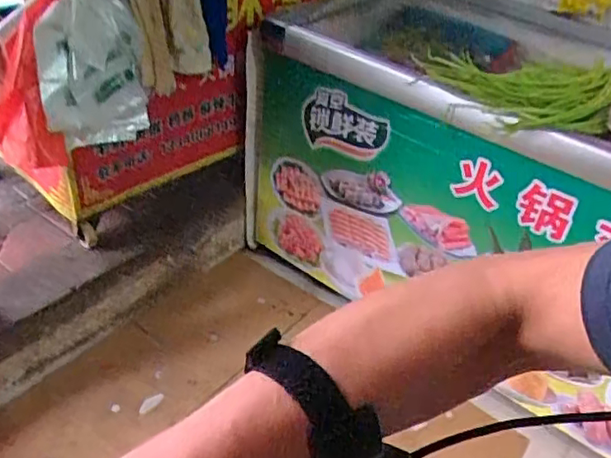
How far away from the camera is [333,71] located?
58.12 inches

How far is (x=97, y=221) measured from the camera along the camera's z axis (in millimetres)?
1597

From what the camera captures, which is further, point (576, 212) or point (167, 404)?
point (167, 404)

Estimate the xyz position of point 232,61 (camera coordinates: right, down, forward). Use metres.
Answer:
(-0.202, -0.464, 1.649)

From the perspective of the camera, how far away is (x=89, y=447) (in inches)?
56.88

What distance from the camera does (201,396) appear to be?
5.265 feet

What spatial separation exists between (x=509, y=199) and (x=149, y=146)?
90.3 cm

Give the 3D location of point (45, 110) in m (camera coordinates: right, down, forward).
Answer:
(-0.542, -0.246, 1.240)

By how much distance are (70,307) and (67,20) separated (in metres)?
0.741

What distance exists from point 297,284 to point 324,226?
262 millimetres

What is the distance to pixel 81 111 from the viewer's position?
1.298 metres

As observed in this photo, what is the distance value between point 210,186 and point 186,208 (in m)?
0.104

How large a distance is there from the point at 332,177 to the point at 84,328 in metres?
0.777

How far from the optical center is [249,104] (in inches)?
68.33

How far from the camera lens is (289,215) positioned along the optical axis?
179.4cm

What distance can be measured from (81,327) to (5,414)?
270 mm

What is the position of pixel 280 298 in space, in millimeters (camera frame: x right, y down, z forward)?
(-78, 214, 1854)

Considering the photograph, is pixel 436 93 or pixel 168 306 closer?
pixel 436 93

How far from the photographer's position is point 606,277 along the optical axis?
28.5cm

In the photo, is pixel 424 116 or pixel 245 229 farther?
pixel 245 229

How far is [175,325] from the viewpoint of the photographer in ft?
5.753

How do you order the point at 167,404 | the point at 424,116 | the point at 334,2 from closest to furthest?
the point at 424,116 < the point at 167,404 < the point at 334,2

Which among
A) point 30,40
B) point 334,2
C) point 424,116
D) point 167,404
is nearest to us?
point 30,40
